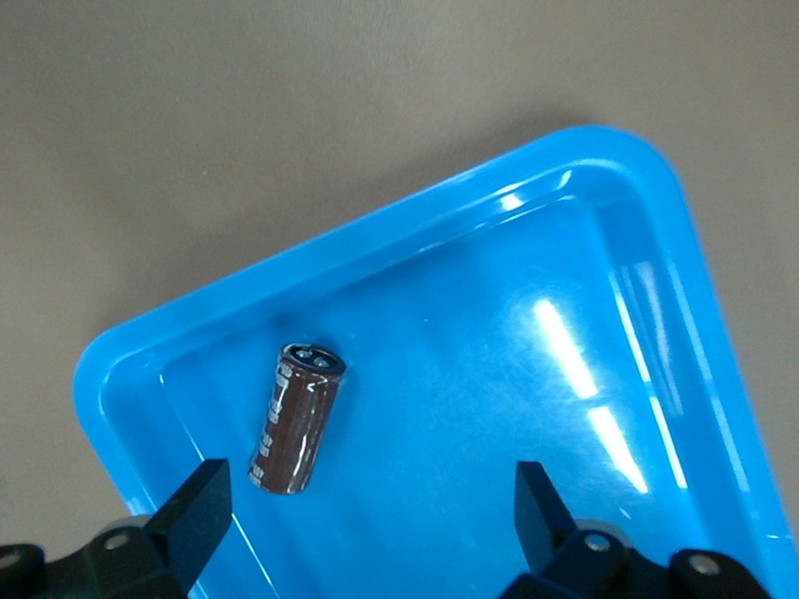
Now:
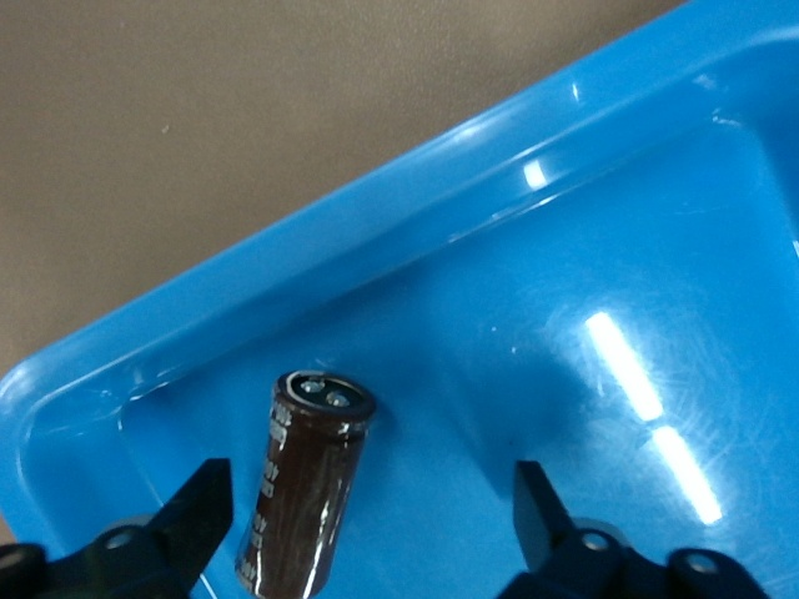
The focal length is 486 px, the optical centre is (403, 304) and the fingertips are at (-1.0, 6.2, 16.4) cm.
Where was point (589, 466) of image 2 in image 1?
[484, 411]
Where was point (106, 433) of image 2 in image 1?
[153, 382]
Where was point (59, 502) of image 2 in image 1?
[124, 427]
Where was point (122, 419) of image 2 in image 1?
[163, 374]
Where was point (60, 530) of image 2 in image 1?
[125, 445]
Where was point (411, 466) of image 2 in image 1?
[367, 408]
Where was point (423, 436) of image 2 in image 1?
[376, 388]
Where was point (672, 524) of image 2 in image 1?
[535, 449]
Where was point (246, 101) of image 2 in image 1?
[263, 158]
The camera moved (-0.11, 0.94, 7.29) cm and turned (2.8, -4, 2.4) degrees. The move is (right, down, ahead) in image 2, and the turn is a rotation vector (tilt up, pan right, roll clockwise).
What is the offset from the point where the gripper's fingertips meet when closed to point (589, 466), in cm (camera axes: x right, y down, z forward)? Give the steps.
In image 1: (484, 411)
Lens distortion: small
Without the rotation = (484, 411) rotated by (-2.8, 4, -2.4) degrees = (526, 434)
Parallax in x = 526 - 589 = -63 px
Pixels from centre = 526 - 403 = 123 px
Depth = (focal length * move right - pixels from centre * move ahead) / parallax = (486 * (-0.11) - 123 * 7.29) / (-63) = (-53.46 - 896.67) / (-63) = -950.13 / (-63) = 15.1 cm
Right of the camera = (x - centre x) * depth / focal length = (589 - 403) * 15.1 / 486 = 5.8 cm
Down from the camera = (y - centre y) * depth / focal length = (466 - 304) * 15.1 / 486 = 5.0 cm
Offset = (right, down, depth) - fingertips = (5.8, 5.0, 15.1) - (-1.0, 6.2, 16.4) = (6.8, -1.2, -1.3) cm
Between the fingers? no
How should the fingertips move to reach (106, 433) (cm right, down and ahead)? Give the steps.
In image 1: (153, 382)
Lens distortion: small
Without the rotation = (153, 382) rotated by (-2.8, 4, -2.4) degrees = (196, 413)
Parallax in x = 196 - 106 = 90 px
Pixels from centre = 196 - 403 = -207 px
Depth = (focal length * move right - pixels from centre * move ahead) / parallax = (486 * (-0.11) - (-207) * 7.29) / 90 = (-53.46 - (-1509.03)) / 90 = 1455.57 / 90 = 16.2 cm
Right of the camera = (x - centre x) * depth / focal length = (106 - 403) * 16.2 / 486 = -9.9 cm
Down from the camera = (y - centre y) * depth / focal length = (433 - 304) * 16.2 / 486 = 4.3 cm
Offset = (right, down, depth) - fingertips = (-9.9, 4.3, 16.2) - (-1.0, 6.2, 16.4) = (-8.9, -1.9, -0.2) cm
Between the fingers? no
